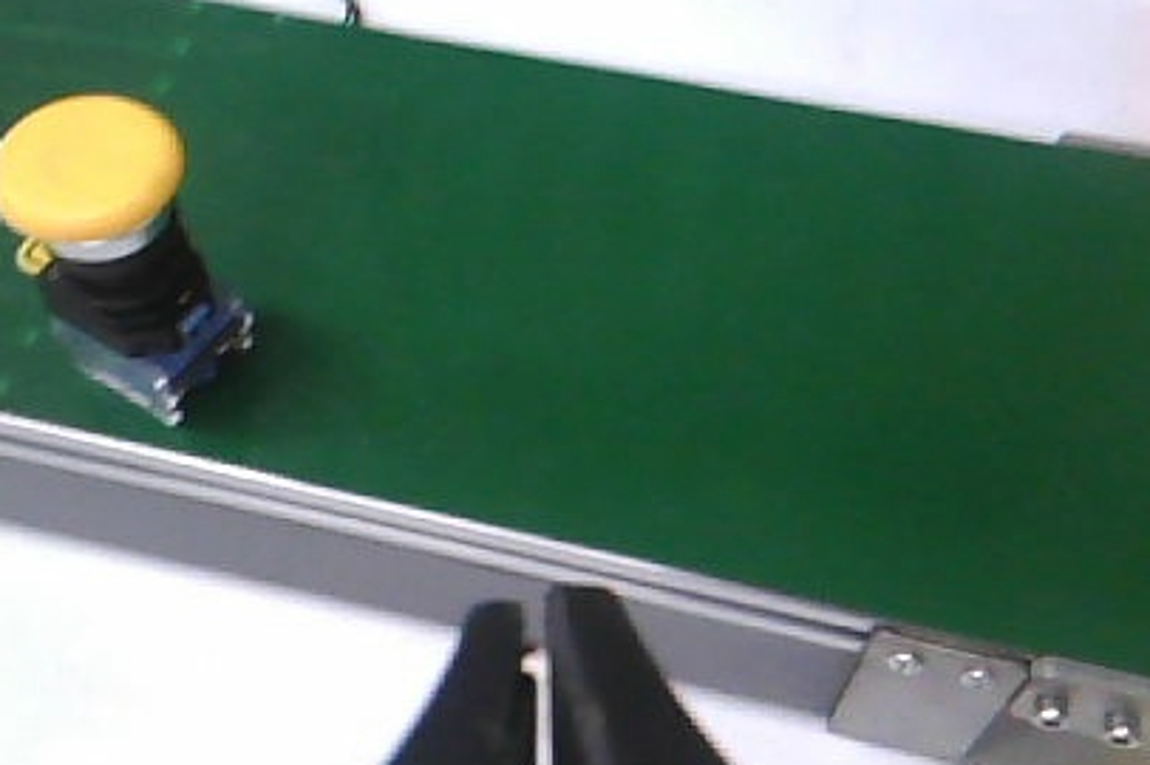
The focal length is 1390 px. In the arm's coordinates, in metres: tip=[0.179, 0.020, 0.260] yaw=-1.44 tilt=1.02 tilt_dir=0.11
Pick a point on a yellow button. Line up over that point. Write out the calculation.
Yellow button: pixel (89, 168)
Going straight down, the gripper lands: below the picture
Error right in the picture ≈ -0.086 m
Error up in the picture ≈ 0.141 m
Picture right, in the arm's axes = (cos(yaw), sin(yaw)) = (cos(-1.44), sin(-1.44)) = (0.130, -0.991)
Picture up, in the arm's axes = (-sin(yaw), cos(yaw)) = (0.991, 0.130)
Move = error right * picture right + error up * picture up = -0.086 * (0.130, -0.991) + 0.141 * (0.991, 0.130) = (0.129, 0.104) m
Goal = tip + move = (0.179, 0.020) + (0.129, 0.104) = (0.308, 0.124) m
Length of the move = sqrt(0.129^2 + 0.104^2) = 0.166 m
Lined up before moving (within 0.02 m)? 0.166 >= 0.02, so no
